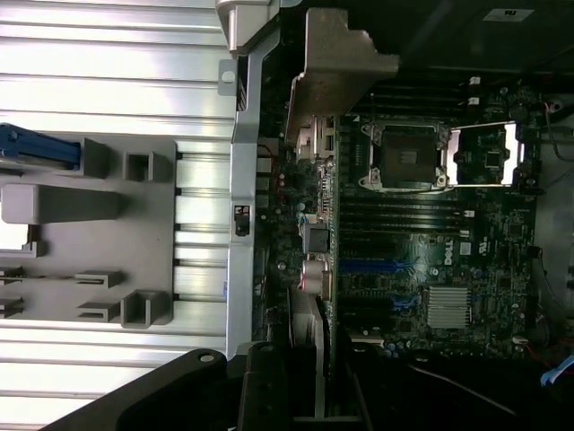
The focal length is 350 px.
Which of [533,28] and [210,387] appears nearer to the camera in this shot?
[210,387]

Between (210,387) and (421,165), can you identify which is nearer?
(210,387)

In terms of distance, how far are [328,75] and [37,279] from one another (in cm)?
41.3

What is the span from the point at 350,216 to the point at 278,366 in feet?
0.951

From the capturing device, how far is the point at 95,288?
1.288 feet

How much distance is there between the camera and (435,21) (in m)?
0.277

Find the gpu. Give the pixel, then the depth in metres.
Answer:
[337,73], 0.089 metres

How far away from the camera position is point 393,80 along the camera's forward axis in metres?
0.370

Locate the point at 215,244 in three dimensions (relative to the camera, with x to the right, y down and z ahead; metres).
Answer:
(-0.079, 0.028, 0.398)

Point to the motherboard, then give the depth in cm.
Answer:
(430, 241), 37.9 cm

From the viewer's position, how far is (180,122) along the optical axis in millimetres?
392

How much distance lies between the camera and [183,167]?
1.293 ft

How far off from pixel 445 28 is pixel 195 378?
0.319 m

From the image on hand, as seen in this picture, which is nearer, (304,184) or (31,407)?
(304,184)

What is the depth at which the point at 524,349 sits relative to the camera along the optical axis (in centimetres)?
38.4

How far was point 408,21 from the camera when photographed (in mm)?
277

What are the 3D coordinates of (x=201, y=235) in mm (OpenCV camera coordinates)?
(-95, 18, 397)

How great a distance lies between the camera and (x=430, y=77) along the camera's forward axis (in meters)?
0.369

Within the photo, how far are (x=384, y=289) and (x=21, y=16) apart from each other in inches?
19.75
